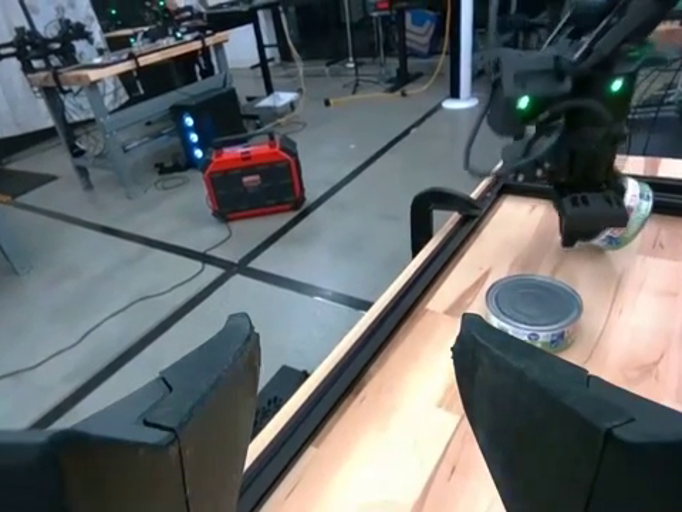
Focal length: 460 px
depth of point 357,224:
2.5 m.
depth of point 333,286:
2.0 m.
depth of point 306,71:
5.5 m.
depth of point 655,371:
0.4 m.
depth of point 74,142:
3.2 m.
